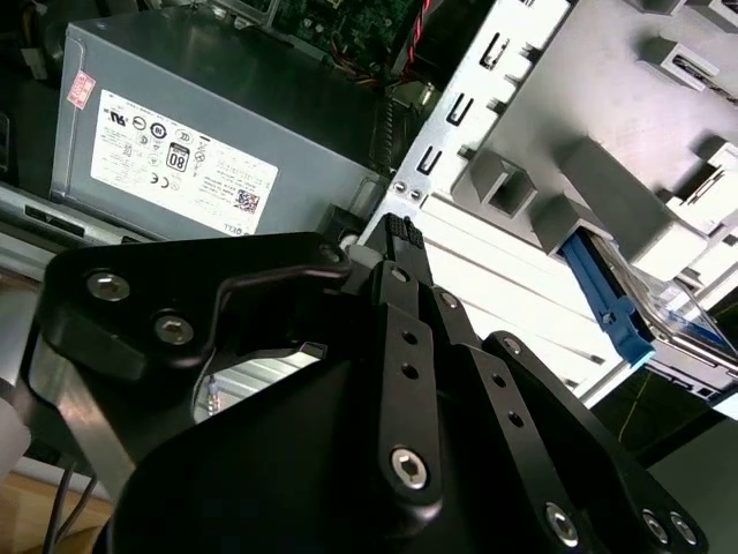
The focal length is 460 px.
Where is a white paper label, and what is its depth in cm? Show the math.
Pixel: (150, 156)
Edges: (96, 132), (263, 207)
Apparent size = √((263 - 96)² + (207 - 132)²) = 183 px
Physical size ≈ 7.8 cm
Depth = focal length × physical size / apparent size = 460 × 7.8 / 183 = 19.6 cm
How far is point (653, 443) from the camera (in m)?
1.77
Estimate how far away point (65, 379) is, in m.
0.07
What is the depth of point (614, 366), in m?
0.47
